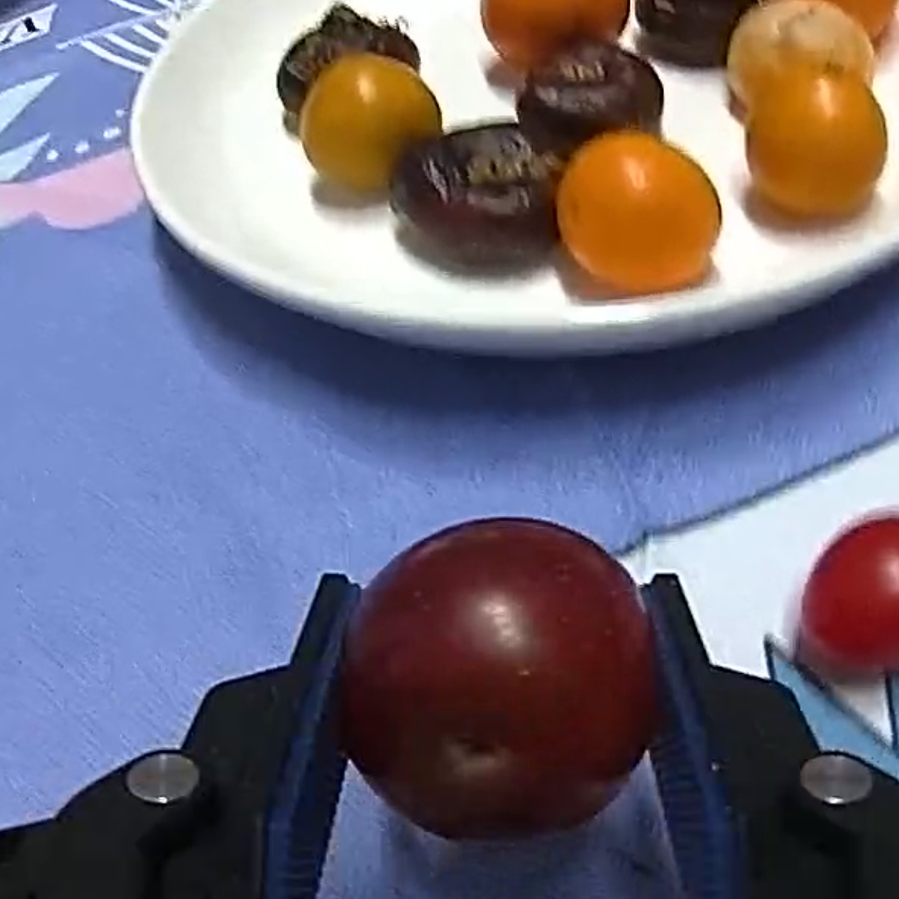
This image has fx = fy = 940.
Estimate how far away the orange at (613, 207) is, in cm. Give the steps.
Physical size: about 3.6 cm
Edges: (559, 191), (715, 237)
Apparent size = sqrt((715 - 559)^2 + (237 - 191)^2) = 163 px
Depth = focal length * physical size / apparent size = 940 * 3.6 / 163 = 20.8 cm
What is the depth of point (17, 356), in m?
0.245
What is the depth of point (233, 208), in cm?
24.2
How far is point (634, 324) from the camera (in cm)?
17.7
